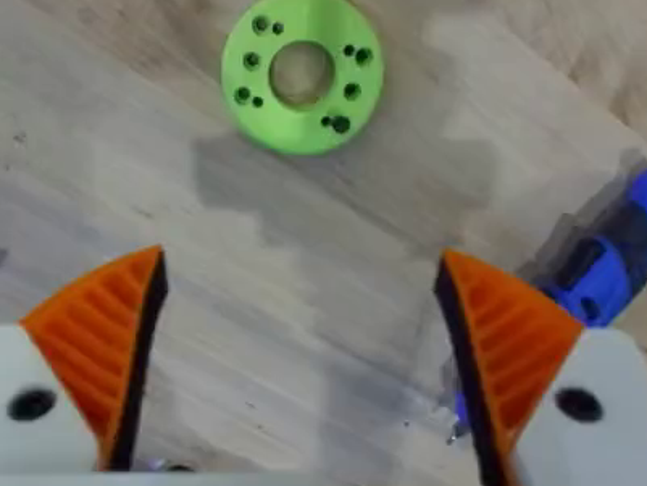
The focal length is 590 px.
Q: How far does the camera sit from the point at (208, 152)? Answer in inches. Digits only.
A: 13.9
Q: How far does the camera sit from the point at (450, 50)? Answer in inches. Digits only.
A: 13.5
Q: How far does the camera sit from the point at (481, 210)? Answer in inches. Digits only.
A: 15.1
